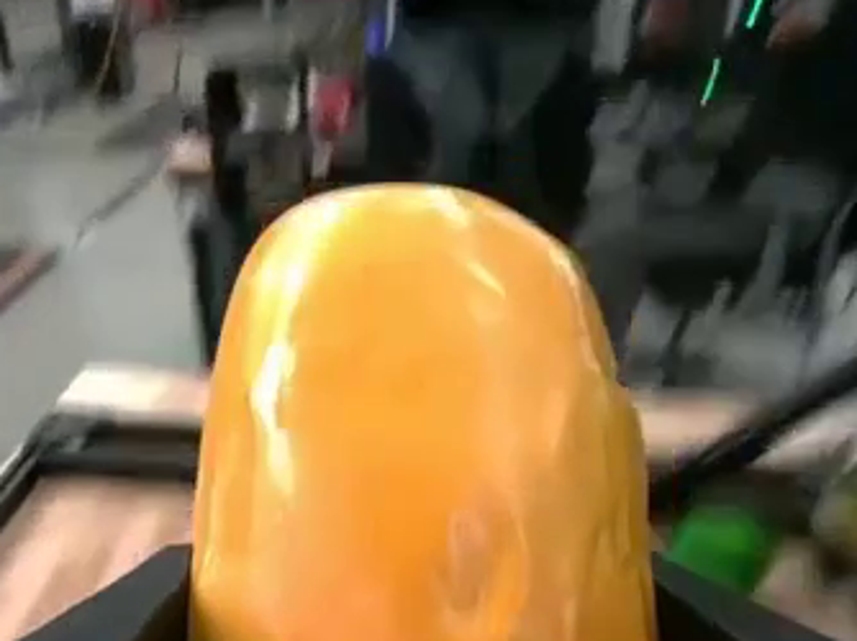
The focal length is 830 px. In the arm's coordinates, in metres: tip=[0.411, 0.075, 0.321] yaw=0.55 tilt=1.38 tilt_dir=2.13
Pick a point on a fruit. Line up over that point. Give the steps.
Fruit: at (419, 542)
Spot straight below the gripper: (425, 589)
Error right in the picture ≈ -0.003 m
Error up in the picture ≈ -0.019 m (measured in the arm's xy plane; from this camera angle, the point appears above the landing spot)
Picture right, in the arm's axes = (cos(yaw), sin(yaw)) = (cos(0.55), sin(0.55)) = (0.853, 0.523)
Picture up, in the arm's axes = (-sin(yaw), cos(yaw)) = (-0.523, 0.853)
Move = error right · picture right + error up · picture up = -0.003 · (0.853, 0.523) + (-0.019) · (-0.523, 0.853) = (0.007, -0.018) m
Goal = tip + move = (0.411, 0.075) + (0.007, -0.018) = (0.418, 0.057) m
Length of the move = √(0.007² + (-0.018)²) = 0.019 m
Lined up before moving (within 0.02 m)? 0.019 < 0.02, so yes
